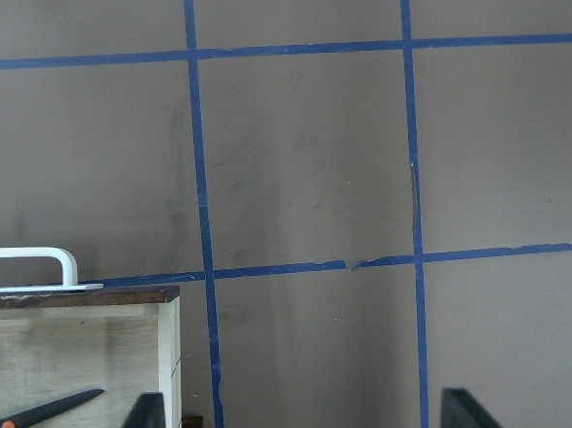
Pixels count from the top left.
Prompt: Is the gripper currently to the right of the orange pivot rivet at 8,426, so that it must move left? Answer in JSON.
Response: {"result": true}

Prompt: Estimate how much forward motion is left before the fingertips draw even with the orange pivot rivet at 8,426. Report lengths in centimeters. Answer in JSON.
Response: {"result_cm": 19.8}

